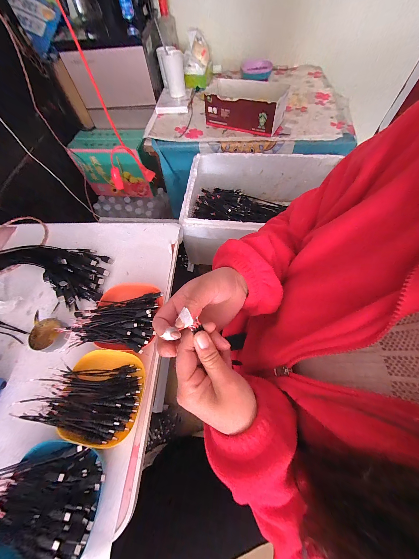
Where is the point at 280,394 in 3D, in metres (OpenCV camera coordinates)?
(0.081, 0.132, 0.225)

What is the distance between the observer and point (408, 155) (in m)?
0.169

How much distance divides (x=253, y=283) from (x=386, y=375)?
0.504ft

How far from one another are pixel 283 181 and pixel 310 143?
134mm

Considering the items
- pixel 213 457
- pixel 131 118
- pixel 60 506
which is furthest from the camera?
pixel 131 118

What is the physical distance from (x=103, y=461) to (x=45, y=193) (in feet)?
2.813

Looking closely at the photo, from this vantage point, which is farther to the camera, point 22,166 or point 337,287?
point 22,166

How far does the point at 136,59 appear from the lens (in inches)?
26.84

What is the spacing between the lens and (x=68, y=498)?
27.9 cm

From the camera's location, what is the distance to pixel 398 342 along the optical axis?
0.174 m

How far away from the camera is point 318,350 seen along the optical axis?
199 millimetres

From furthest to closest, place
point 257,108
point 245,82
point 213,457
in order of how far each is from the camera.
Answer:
1. point 245,82
2. point 257,108
3. point 213,457

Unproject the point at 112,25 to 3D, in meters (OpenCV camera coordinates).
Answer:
(-0.350, -0.911, 0.705)

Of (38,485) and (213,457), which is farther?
(38,485)

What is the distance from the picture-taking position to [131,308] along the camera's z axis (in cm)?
39.7

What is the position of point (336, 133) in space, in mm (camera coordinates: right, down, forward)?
(426, -487, 657)

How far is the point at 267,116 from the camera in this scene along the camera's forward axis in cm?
61.1

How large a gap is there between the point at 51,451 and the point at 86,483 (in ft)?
0.249

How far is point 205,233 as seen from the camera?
578 mm

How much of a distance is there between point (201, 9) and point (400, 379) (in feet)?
4.253

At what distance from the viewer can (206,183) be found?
2.545 feet

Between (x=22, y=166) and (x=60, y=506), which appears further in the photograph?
(x=22, y=166)

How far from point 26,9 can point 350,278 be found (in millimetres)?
1367
